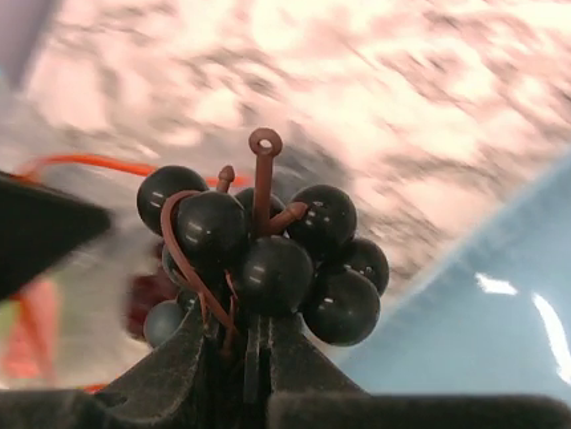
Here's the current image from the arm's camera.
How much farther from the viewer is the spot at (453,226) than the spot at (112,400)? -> 334 mm.
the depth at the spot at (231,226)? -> 129 mm.
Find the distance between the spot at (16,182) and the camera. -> 241 mm.
